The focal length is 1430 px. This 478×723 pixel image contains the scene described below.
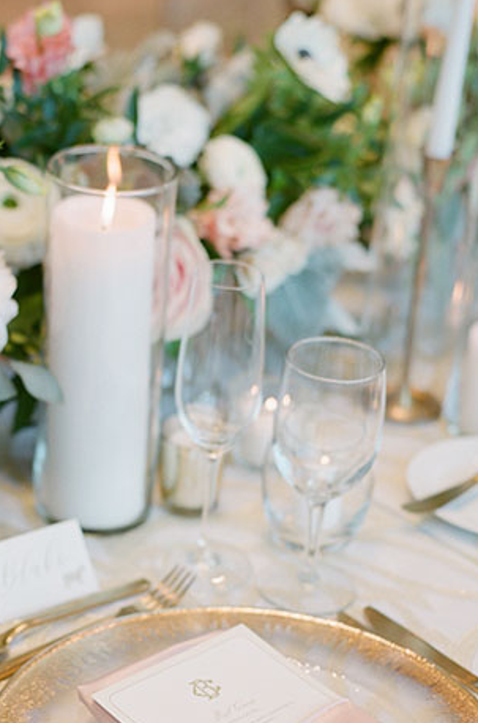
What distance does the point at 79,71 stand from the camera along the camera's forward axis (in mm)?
1461

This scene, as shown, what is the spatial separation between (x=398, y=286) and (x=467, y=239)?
0.10 meters

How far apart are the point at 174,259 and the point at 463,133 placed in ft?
1.31

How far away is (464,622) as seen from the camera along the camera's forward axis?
3.87 ft

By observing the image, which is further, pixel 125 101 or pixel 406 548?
pixel 125 101

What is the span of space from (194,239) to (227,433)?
244 mm

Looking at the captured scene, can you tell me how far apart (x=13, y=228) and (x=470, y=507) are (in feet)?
1.64

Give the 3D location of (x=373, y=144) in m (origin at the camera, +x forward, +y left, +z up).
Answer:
(1.74, -0.16, 0.26)

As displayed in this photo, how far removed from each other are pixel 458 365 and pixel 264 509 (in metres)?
0.32

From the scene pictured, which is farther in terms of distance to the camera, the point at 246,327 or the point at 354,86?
the point at 354,86

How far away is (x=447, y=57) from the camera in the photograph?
1.49 metres

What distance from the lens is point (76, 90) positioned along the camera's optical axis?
4.71 ft

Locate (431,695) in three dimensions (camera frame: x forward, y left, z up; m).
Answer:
(1.03, -0.14, -0.24)

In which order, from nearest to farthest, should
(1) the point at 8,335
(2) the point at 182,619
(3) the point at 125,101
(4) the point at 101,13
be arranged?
1. (2) the point at 182,619
2. (1) the point at 8,335
3. (3) the point at 125,101
4. (4) the point at 101,13

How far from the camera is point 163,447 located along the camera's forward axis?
1334mm

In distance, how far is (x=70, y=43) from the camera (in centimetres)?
143

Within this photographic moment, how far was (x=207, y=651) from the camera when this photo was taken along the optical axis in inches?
40.0

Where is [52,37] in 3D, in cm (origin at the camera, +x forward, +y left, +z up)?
(142, 18, 31)

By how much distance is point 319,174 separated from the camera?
1.60 meters

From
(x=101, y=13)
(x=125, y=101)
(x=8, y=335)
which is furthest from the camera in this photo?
(x=101, y=13)

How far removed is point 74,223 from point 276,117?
1.47 feet

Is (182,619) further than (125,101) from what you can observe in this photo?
No

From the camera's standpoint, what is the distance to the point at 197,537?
1.29 m
